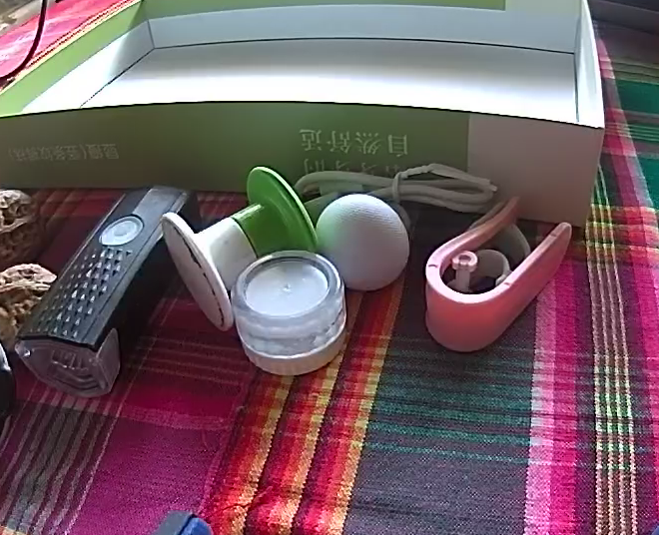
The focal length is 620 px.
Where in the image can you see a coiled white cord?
[420, 182]

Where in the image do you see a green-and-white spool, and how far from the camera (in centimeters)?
(241,242), 15.3 centimeters

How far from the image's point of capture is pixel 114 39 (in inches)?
12.03

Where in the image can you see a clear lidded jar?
(291,306)

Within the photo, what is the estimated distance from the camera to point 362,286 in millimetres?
162

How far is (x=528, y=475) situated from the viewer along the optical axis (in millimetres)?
118

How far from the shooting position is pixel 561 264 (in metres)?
0.166

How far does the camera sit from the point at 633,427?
0.403 ft

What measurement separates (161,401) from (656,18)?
318 millimetres

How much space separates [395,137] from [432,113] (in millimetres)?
14

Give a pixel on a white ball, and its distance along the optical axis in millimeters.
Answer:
(362, 241), 158 millimeters

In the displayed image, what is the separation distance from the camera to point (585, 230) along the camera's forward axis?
0.176m

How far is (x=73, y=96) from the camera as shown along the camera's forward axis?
0.284m

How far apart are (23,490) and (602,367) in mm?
147

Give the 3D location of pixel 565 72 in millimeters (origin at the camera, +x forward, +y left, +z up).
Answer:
(256, -103, 92)

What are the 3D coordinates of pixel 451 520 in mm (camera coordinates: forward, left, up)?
(114, -24, -50)

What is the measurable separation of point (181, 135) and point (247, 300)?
0.080m

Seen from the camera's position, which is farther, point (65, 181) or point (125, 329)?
point (65, 181)

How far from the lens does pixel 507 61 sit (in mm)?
268

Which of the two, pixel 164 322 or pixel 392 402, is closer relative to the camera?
pixel 392 402

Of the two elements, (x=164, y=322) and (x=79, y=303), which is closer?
(x=79, y=303)
